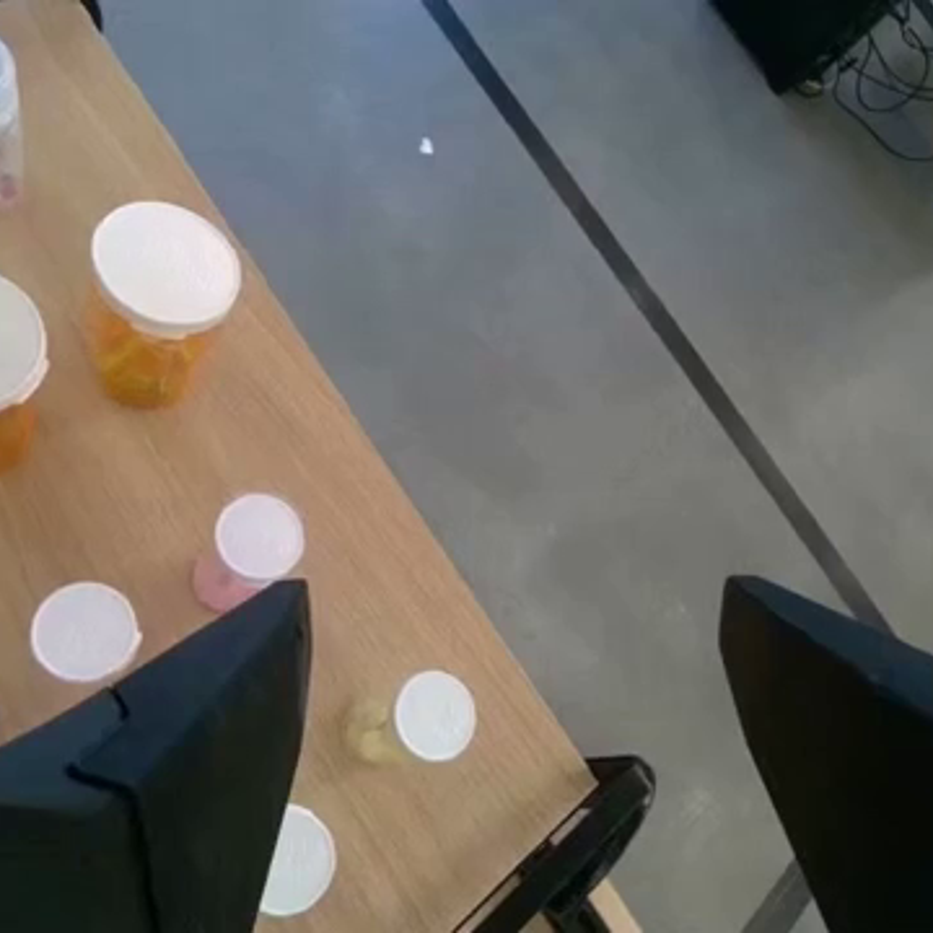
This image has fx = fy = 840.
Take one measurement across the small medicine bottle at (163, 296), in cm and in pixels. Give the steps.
Physical span ≈ 7.0 cm
Opposite edges: (155, 404), (170, 205)
Apparent span = sqrt((170 - 155)^2 + (404 - 205)^2) = 200 px
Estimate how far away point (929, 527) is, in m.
2.04
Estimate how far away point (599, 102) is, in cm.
203.7
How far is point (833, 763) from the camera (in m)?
0.08
